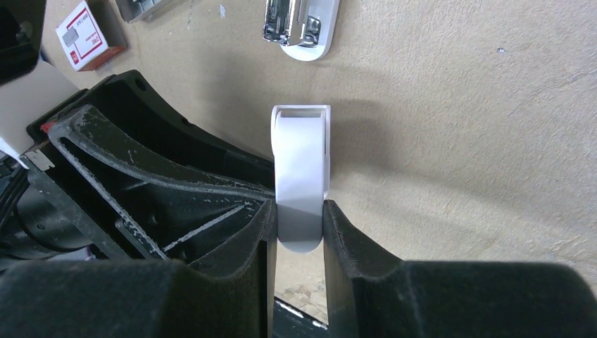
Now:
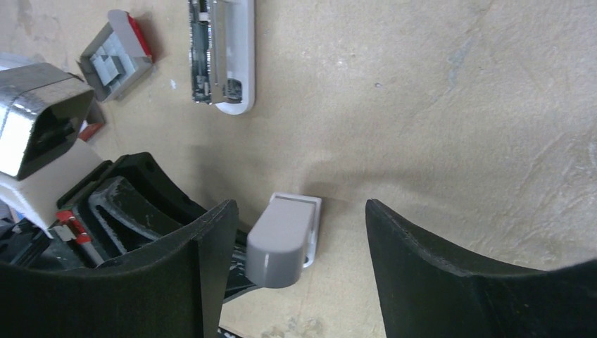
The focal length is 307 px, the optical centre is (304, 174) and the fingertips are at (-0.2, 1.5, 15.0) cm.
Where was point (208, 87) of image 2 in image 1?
[282, 23]
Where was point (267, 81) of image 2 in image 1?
[350, 25]
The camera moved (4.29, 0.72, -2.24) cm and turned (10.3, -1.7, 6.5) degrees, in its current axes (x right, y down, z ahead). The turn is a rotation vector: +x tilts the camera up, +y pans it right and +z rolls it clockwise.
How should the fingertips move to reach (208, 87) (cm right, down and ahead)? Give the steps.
Match in image 1: (282, 23)
Lens distortion: small
Without the rotation = (282, 23) rotated by (-10.3, 1.7, -6.5) degrees = (280, 89)
Disparity in x = 280 - 208 = 72 px
Pixels from centre = 280 - 304 = -24 px
Depth = (focal length * move right - pixels from centre * move ahead) / disparity = (307 * 4.29 - (-24) * (-2.24)) / 72 = (1317.03 - 53.76) / 72 = 1263.27 / 72 = 17.5 cm
Right of the camera = (x - centre x) * depth / focal length = (208 - 304) * 17.5 / 307 = -5.5 cm
Down from the camera = (y - centre y) * depth / focal length = (87 - 174) * 17.5 / 307 = -5.0 cm
Offset = (right, down, depth) - fingertips = (-5.5, -5.0, 17.5) - (-0.2, 1.5, 15.0) = (-5.3, -6.5, 2.5) cm
If I closed now, would that point be between the fingertips? no
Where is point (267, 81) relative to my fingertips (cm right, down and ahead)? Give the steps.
Match in image 1: (350, 25)
Lens distortion: small
Without the rotation = (350, 25) rotated by (-10.3, 1.7, -6.5) degrees = (343, 83)
Disparity in x = 343 - 267 = 76 px
Pixels from centre = 343 - 304 = 39 px
Depth = (focal length * move right - pixels from centre * move ahead) / disparity = (307 * 4.29 - 39 * (-2.24)) / 76 = (1317.03 - (-87.36)) / 76 = 1404.39 / 76 = 18.5 cm
Right of the camera = (x - centre x) * depth / focal length = (267 - 304) * 18.5 / 307 = -2.2 cm
Down from the camera = (y - centre y) * depth / focal length = (81 - 174) * 18.5 / 307 = -5.6 cm
Offset = (right, down, depth) - fingertips = (-2.2, -5.6, 18.5) - (-0.2, 1.5, 15.0) = (-2.0, -7.1, 3.5) cm
If I closed now, would that point be between the fingertips? no
